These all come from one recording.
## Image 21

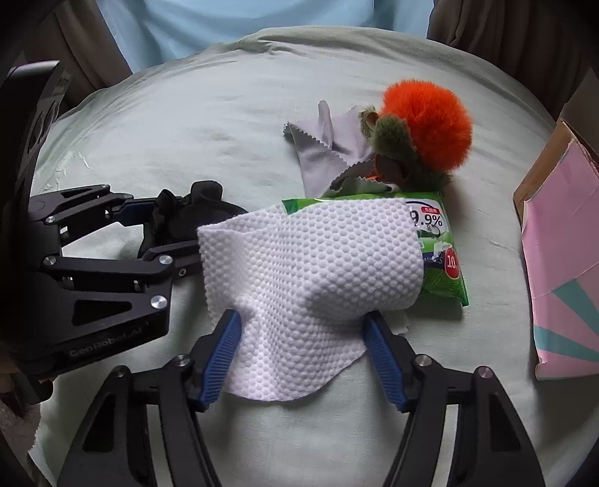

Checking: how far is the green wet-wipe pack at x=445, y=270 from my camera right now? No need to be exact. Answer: The green wet-wipe pack at x=445, y=270 lies at roughly 0.10 m from the camera.
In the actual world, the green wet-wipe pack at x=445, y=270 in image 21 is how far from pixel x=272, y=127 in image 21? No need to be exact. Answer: Taking depth into account, the green wet-wipe pack at x=445, y=270 in image 21 and pixel x=272, y=127 in image 21 are 0.18 m apart.
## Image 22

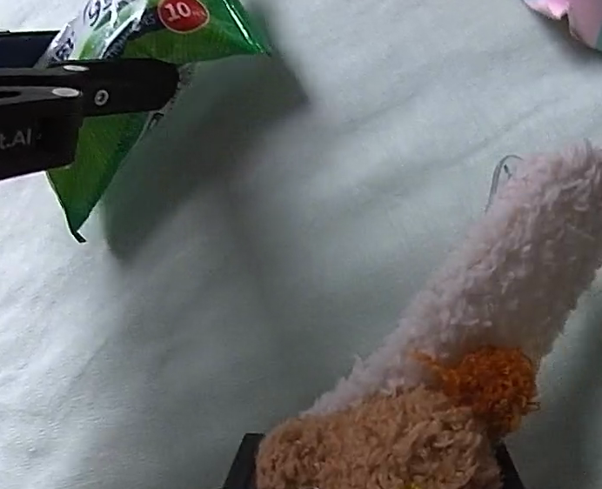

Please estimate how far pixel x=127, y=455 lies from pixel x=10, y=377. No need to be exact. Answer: Pixel x=127, y=455 and pixel x=10, y=377 are 0.08 m apart.
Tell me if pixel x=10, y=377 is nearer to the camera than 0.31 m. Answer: yes
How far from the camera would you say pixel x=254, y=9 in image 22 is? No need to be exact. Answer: Along the camera's viewing axis, pixel x=254, y=9 in image 22 is 0.19 m out.
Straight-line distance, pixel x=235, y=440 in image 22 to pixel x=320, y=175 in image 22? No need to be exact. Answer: The Euclidean distance from pixel x=235, y=440 in image 22 to pixel x=320, y=175 in image 22 measures 0.09 m.
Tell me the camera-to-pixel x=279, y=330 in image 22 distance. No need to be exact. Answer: The camera sees pixel x=279, y=330 in image 22 at a depth of 0.16 m.
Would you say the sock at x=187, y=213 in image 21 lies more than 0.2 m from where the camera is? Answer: no
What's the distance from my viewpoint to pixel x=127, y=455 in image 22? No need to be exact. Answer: Pixel x=127, y=455 in image 22 sits 0.18 m from the camera.
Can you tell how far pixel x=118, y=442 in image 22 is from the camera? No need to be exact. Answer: Pixel x=118, y=442 in image 22 sits 0.18 m from the camera.
